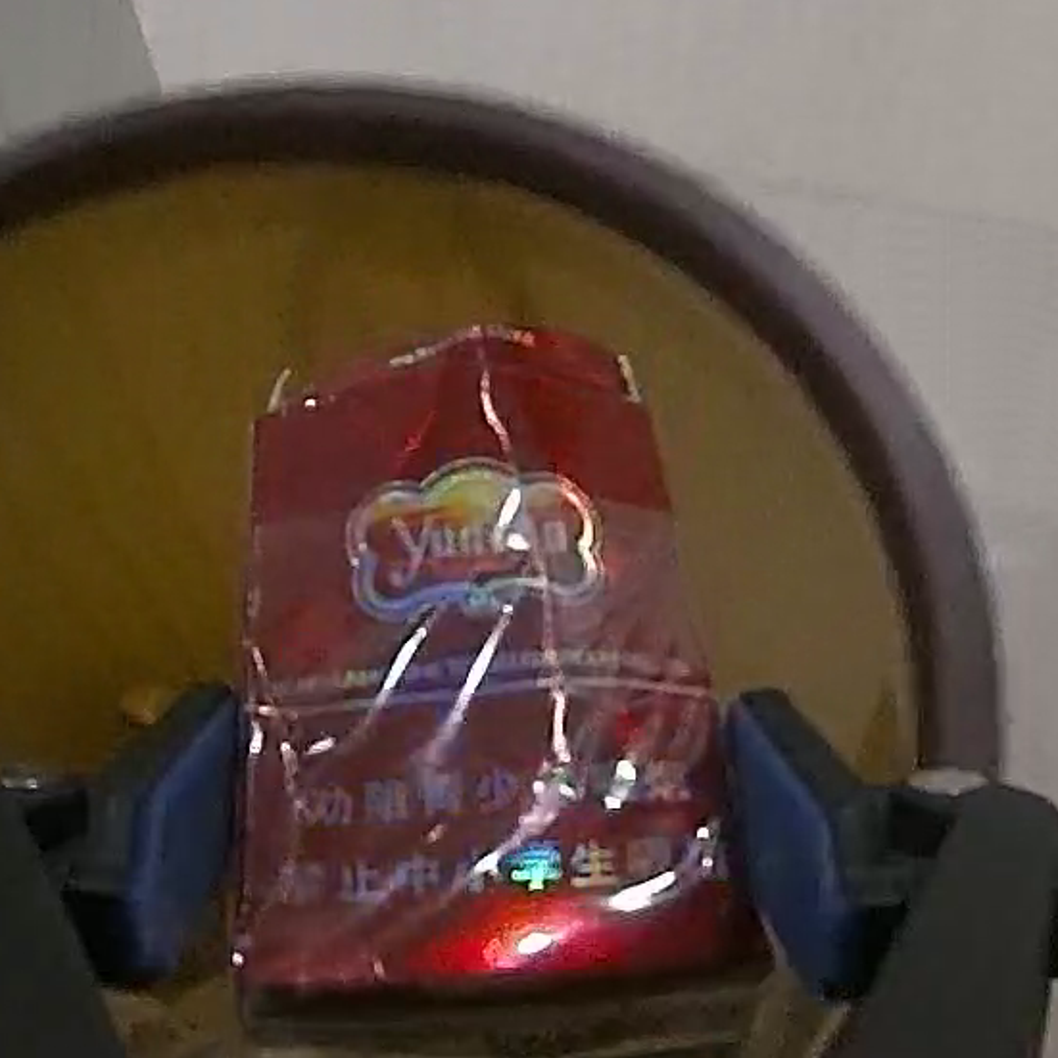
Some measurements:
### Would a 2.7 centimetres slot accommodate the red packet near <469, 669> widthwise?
no

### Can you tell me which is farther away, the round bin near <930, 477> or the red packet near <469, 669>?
the round bin

